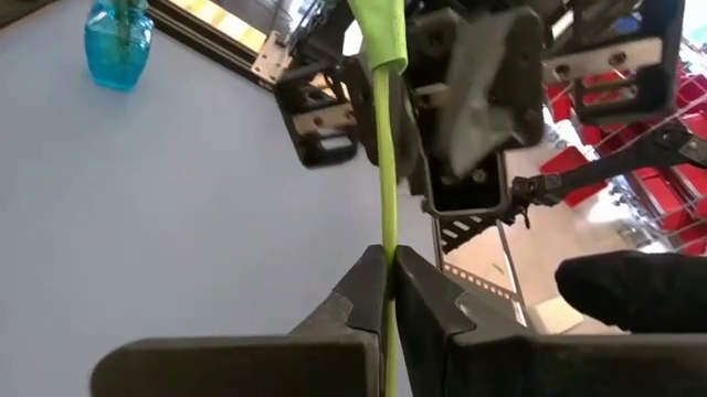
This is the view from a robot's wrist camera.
what is distance of the surface at 151,232 to the camera
Measure in mm. 413
I wonder if the surface at 248,221 is further away from the camera than the surface at 621,68. Answer yes or no. yes
Give the range difference of the surface at 188,323 relative to the surface at 492,57. Measure in mm. 237
How far back from the surface at 499,294 is the surface at 665,200 along the optical axis? Measure in mm. 2191
The surface at 492,57 from the surface at 188,323, distance? Measure in mm. 384
